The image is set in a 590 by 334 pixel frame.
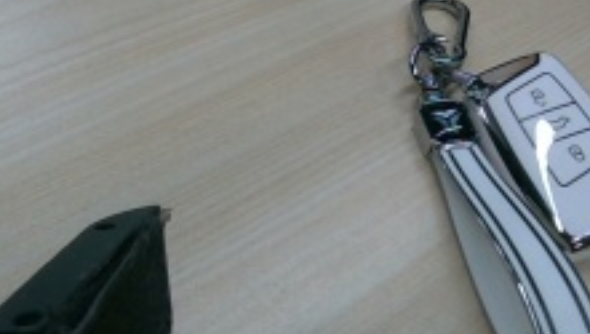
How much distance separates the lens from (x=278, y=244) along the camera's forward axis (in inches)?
6.09

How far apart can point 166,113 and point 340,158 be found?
0.177ft

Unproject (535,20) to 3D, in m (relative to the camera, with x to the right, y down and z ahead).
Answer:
(0.091, -0.056, 0.215)

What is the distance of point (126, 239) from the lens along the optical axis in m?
0.085

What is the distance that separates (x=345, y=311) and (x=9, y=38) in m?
0.137

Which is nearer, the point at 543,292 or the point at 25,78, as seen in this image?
the point at 543,292

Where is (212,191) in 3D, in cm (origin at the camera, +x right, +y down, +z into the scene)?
(-2.3, 0.7, 16.4)

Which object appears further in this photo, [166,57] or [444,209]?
[166,57]

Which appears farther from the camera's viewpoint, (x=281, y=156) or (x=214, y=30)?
(x=214, y=30)

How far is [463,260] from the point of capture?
6.10 inches

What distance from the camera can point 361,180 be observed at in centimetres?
16.8

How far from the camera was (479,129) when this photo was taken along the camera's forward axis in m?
0.167

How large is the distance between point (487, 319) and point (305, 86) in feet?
0.298

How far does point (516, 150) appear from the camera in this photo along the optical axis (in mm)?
159

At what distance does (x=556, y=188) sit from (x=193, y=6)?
134 mm

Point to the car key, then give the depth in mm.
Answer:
(569,142), 159 mm

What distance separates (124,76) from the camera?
7.33 inches

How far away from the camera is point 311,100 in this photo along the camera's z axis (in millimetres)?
185
